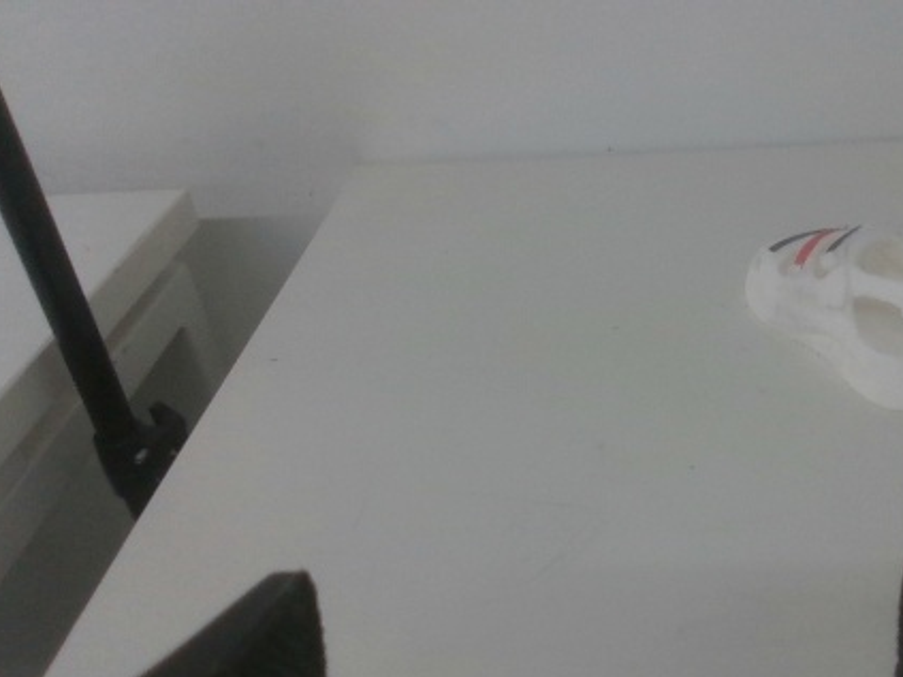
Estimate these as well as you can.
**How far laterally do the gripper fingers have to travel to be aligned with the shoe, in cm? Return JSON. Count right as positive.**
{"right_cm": 11.5}

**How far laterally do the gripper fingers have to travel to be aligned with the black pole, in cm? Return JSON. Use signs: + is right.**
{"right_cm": -24.7}

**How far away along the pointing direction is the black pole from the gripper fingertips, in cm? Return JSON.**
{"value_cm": 32.7}

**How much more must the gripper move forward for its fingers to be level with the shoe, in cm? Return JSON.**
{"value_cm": 29.3}

